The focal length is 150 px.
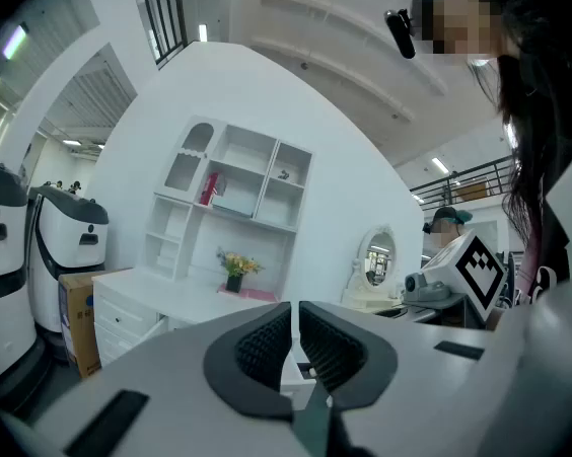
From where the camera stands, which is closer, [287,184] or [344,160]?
[287,184]

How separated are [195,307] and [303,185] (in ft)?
3.278

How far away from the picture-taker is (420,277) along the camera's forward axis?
0.138m

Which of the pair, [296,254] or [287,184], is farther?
[296,254]

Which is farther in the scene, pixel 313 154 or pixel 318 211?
pixel 318 211

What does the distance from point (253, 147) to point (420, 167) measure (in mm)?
5982

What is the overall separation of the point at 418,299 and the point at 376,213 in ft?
5.381

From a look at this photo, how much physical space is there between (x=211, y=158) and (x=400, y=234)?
2078 millimetres

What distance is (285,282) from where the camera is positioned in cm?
99.0

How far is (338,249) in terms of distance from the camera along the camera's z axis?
1354 millimetres

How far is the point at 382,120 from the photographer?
356.3 centimetres

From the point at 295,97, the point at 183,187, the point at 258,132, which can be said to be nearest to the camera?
the point at 183,187

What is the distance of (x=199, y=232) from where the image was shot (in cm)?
109.5

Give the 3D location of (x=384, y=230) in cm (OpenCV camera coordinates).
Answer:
(105.1, 2.1, 145.3)

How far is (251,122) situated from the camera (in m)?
1.254

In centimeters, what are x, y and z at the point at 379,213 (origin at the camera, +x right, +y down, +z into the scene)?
(103.7, -17.1, 152.7)

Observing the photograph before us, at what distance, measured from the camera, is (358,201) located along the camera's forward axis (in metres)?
1.458

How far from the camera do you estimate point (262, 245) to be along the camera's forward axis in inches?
46.99

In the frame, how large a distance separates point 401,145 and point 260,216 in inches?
214.21

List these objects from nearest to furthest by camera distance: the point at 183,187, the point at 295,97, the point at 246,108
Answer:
the point at 183,187, the point at 246,108, the point at 295,97

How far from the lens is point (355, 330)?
64mm

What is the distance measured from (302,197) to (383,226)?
1.020 metres

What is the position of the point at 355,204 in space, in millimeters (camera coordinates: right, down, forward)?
(697, -247, 1446)
